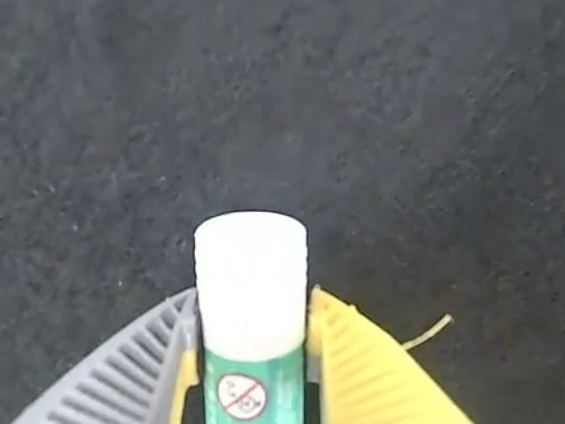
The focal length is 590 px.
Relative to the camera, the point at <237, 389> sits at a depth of 4.8in.
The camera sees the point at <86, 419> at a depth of 3.8in.
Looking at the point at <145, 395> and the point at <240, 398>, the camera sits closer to the point at <145, 395>.
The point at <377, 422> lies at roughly 4.0in from the camera.
